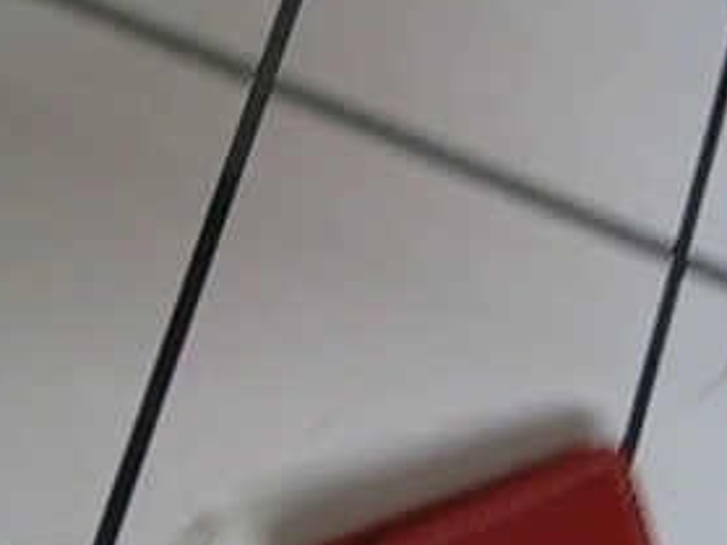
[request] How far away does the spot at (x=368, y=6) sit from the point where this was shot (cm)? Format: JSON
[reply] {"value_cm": 20.6}
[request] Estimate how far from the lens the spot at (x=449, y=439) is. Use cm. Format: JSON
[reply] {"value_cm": 20.7}
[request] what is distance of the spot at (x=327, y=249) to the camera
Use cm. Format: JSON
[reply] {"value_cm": 20.0}
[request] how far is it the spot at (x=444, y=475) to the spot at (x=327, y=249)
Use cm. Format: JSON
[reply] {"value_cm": 5.1}
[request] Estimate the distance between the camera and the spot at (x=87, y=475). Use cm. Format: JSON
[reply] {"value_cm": 18.2}
